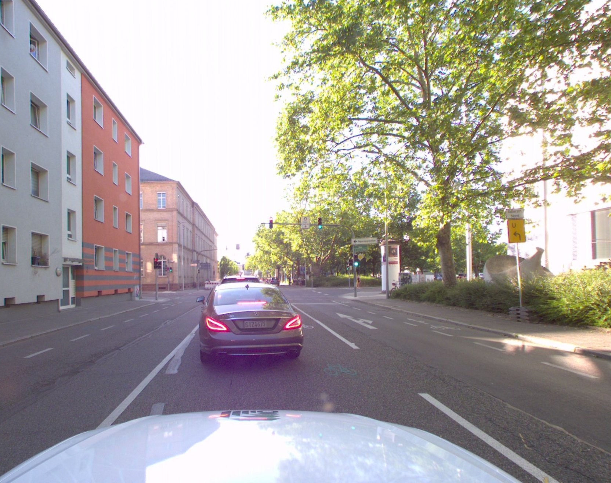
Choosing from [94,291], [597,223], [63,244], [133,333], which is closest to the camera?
[133,333]

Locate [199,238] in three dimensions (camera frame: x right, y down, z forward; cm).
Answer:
(-1909, -49, 6083)

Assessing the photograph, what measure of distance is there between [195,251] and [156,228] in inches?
503

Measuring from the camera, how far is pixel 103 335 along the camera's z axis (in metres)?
9.06

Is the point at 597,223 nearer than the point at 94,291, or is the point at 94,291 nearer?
the point at 94,291

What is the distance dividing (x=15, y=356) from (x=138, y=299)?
19.2 meters

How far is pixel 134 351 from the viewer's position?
6995mm

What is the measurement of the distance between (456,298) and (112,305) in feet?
57.2

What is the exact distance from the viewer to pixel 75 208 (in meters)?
16.1

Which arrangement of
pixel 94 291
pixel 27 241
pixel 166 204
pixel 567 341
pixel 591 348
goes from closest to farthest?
pixel 591 348
pixel 567 341
pixel 27 241
pixel 94 291
pixel 166 204

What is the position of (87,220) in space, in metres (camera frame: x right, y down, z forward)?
(-11.54, -1.13, 17.22)

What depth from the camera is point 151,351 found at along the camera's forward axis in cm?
699

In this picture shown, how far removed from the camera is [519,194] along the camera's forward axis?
18.9 metres

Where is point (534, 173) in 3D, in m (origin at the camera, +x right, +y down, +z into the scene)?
(8.46, -2.45, 15.66)

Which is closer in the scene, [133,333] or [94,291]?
[133,333]

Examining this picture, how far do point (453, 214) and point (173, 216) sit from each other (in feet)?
109

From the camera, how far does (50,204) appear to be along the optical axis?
1381 cm

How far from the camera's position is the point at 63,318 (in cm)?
1264

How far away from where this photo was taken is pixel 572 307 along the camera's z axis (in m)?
10.7

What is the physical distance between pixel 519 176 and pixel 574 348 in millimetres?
9630

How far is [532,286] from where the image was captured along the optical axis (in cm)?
1270

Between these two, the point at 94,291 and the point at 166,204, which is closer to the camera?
the point at 94,291

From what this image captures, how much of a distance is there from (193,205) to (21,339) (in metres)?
49.1
